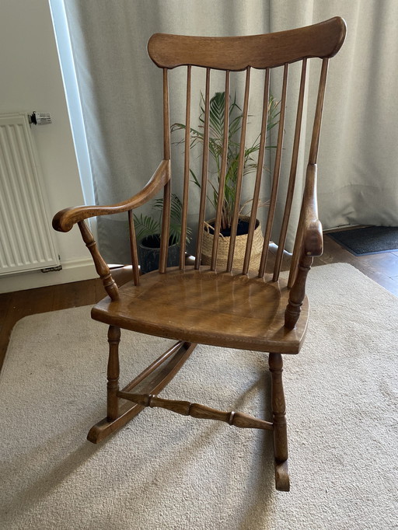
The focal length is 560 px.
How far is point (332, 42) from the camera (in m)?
1.438
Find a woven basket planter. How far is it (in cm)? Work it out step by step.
Location: (237, 248)
Edge pixels: (202, 249), (262, 247)
Size in pixels = √((262 − 202)² + (249 − 247)²) = 60 px
Actual size ≈ 24.5 cm
Depth = focal length × actual size ÷ size in pixels = 560 × 24.5 ÷ 60 = 228.7 cm
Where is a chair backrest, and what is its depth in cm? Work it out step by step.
Location: (241, 61)
Edge pixels: (211, 266), (262, 36)
Size in pixels = √((262 − 211)² + (266 − 36)²) = 236 px
Actual size ≈ 66.2 cm
Depth = focal length × actual size ÷ size in pixels = 560 × 66.2 ÷ 236 = 157.1 cm
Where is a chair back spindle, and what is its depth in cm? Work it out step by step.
Location: (275, 176)
Edge pixels: (261, 276), (288, 64)
Size in pixels = √((288 − 261)² + (276 − 64)²) = 214 px
Actual size ≈ 60.2 cm
Depth = focal length × actual size ÷ size in pixels = 560 × 60.2 ÷ 214 = 157.5 cm
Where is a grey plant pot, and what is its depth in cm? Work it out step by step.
Location: (154, 254)
Edge pixels: (138, 253), (179, 254)
Size in pixels = √((179 − 138)² + (254 − 253)²) = 41 px
Actual size ≈ 16.8 cm
Depth = focal length × actual size ÷ size in pixels = 560 × 16.8 ÷ 41 = 229.5 cm
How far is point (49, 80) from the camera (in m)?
2.122
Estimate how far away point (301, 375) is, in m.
1.796
